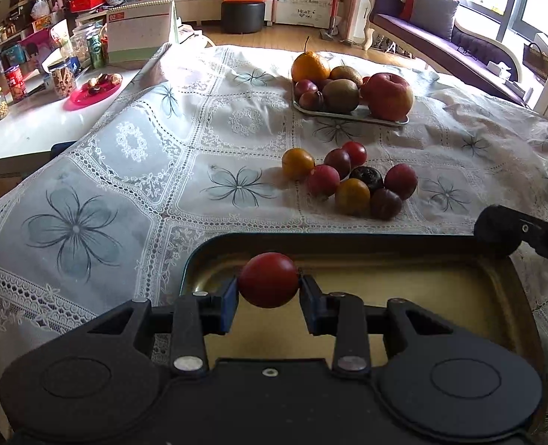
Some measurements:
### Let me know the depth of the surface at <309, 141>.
15.0 in.

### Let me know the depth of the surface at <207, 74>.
17.2 in.

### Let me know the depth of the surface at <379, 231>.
10.7 in.

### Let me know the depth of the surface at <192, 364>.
2.4 in.

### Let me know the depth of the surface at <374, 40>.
80.6 in.

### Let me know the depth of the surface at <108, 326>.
3.0 in.

